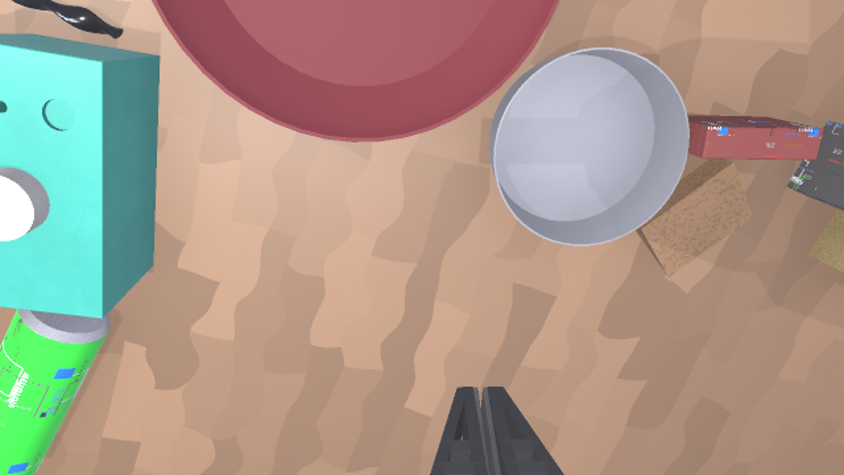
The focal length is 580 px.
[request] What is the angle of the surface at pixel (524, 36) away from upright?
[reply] 40°
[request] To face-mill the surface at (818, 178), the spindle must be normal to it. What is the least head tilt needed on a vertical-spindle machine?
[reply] 75°
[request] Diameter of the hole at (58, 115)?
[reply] 16 millimeters
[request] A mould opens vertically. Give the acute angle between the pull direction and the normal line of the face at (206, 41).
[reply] 45°
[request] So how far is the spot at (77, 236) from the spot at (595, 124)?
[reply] 314 millimeters
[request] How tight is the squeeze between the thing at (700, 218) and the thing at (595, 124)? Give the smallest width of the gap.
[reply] 13 millimeters
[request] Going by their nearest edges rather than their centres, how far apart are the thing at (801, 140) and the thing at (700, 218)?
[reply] 8 millimeters
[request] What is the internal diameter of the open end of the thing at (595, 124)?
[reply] 119 millimeters
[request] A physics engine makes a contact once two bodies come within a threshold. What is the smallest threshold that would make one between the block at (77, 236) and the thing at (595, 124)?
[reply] 205 millimeters
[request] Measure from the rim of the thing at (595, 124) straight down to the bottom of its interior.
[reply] 36 millimeters
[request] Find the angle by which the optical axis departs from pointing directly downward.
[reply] 20°
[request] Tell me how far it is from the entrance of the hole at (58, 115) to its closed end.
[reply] 3 millimeters
